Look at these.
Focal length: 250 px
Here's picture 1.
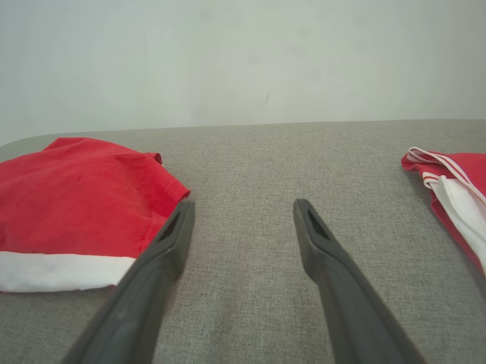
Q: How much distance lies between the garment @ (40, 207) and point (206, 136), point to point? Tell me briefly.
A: Around 0.235 meters, point to point.
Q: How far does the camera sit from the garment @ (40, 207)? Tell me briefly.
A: About 0.187 meters from the camera.
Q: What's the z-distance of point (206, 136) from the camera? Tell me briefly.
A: 0.382 meters or so.
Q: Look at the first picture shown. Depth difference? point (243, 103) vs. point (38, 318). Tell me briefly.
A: Looks like 0.382 meters.
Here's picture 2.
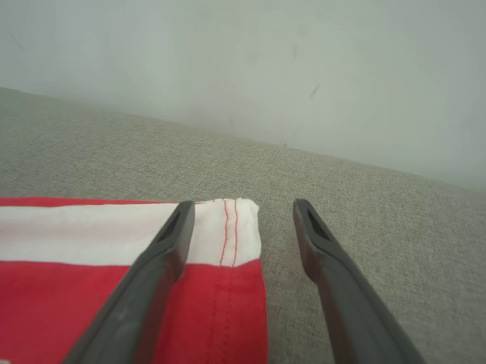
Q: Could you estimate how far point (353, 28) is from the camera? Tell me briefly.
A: Looks like 0.237 meters.
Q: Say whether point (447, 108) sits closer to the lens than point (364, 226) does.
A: No.
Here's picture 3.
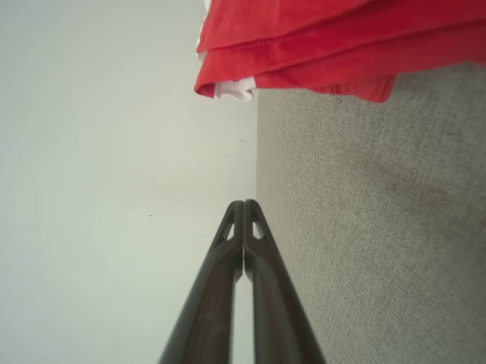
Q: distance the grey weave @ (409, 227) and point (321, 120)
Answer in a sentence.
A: It's about 0.094 meters.
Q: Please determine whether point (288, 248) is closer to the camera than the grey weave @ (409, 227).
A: No.
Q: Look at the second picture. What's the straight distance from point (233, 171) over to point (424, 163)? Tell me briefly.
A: Around 0.254 meters.
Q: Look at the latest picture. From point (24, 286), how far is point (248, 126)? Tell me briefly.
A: Around 0.703 meters, point to point.
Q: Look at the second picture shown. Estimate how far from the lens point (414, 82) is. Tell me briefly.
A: About 0.247 meters.
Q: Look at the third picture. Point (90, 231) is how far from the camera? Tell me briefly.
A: 0.593 meters from the camera.
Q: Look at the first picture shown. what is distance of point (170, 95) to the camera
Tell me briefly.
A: 0.580 meters from the camera.
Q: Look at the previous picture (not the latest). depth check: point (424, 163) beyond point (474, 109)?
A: Yes.
